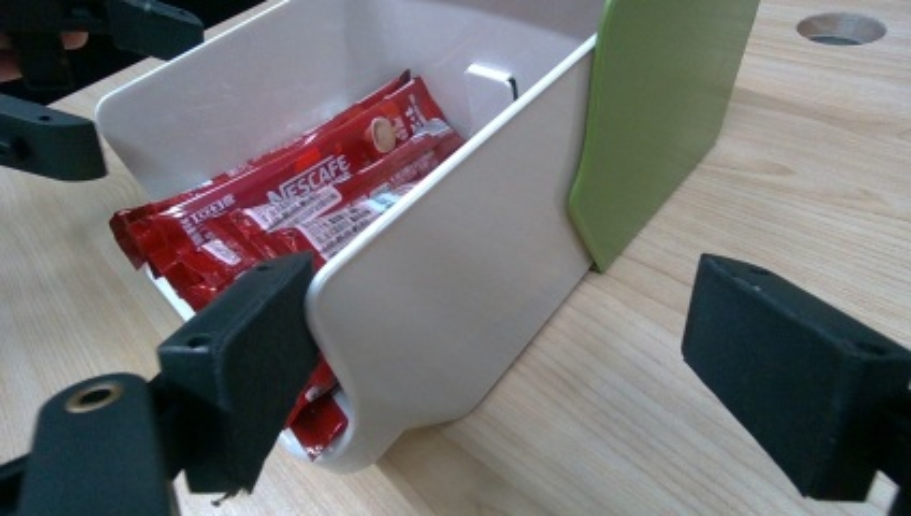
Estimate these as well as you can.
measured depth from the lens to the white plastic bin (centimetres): 12.6
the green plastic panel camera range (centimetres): 16.2
